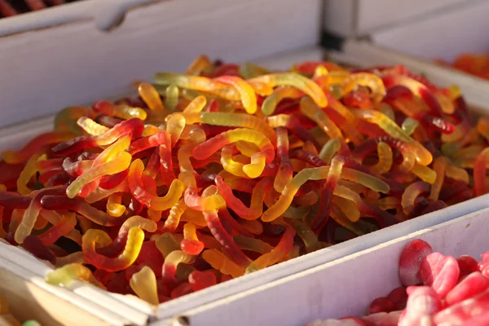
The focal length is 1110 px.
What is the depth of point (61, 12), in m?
0.779
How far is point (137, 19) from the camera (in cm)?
81.8
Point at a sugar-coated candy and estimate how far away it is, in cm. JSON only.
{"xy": [412, 262], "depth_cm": 58.8}
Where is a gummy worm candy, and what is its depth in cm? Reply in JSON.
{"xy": [100, 138], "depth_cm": 64.7}
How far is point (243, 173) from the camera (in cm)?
63.3
